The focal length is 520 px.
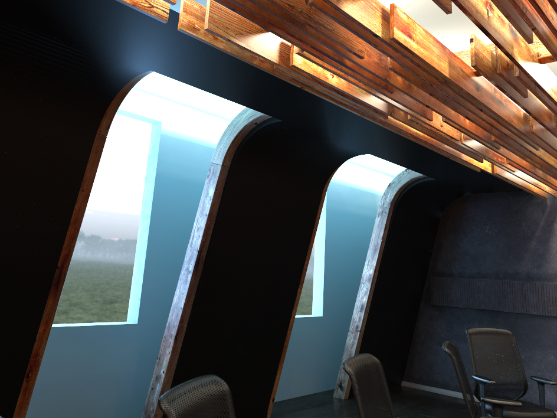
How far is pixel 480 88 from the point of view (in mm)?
3586

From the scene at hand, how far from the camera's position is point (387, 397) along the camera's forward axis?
10.8ft

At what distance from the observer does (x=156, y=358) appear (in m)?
5.91

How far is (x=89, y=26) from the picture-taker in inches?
118

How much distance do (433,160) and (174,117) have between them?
3117 millimetres

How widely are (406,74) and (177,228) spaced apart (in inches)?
146

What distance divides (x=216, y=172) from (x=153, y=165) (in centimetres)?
120

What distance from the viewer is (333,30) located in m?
2.71

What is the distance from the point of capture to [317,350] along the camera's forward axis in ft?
26.5

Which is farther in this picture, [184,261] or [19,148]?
[184,261]

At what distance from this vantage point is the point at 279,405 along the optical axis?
7.16 meters

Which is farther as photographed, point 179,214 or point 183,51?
point 179,214

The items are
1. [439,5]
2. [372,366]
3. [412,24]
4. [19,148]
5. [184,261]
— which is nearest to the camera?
[439,5]

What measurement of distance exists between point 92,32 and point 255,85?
1.26m

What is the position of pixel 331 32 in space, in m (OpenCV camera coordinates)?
(0.29, -0.95, 2.69)

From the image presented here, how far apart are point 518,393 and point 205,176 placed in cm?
411

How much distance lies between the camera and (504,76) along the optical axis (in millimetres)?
3121

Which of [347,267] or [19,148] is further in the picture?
[347,267]

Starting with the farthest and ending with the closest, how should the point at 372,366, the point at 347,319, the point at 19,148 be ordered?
the point at 347,319
the point at 19,148
the point at 372,366

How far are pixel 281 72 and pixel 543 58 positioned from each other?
169cm

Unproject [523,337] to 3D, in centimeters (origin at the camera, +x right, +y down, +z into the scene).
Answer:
(351, 181, 779)

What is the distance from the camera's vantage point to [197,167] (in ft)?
21.0

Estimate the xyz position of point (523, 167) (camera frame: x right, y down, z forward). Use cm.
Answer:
(267, -45, 562)
